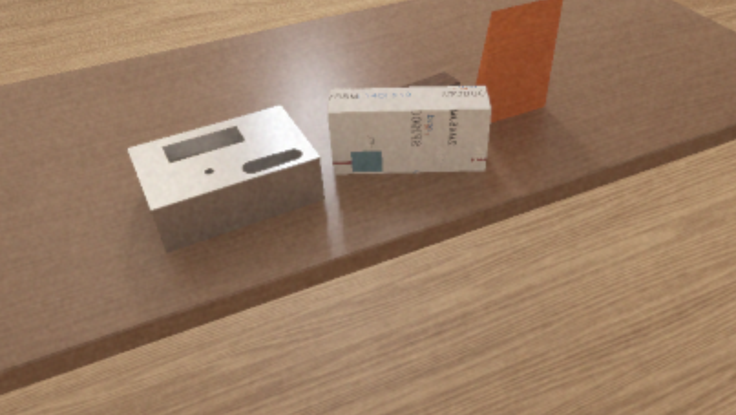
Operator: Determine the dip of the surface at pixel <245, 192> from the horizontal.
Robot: roughly 90°
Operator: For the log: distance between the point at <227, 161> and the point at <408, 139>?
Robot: roughly 0.20 m
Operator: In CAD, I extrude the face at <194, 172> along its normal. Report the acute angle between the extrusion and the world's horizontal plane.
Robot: roughly 90°
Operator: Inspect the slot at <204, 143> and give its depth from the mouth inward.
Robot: roughly 0.02 m
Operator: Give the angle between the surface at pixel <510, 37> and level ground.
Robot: roughly 90°
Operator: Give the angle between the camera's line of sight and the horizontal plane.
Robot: roughly 41°
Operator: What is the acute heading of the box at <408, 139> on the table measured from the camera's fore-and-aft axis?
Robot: roughly 87°
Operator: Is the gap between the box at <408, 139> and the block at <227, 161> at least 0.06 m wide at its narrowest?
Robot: no
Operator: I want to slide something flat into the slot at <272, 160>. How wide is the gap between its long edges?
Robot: roughly 0.02 m
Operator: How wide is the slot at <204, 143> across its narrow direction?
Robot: roughly 0.03 m
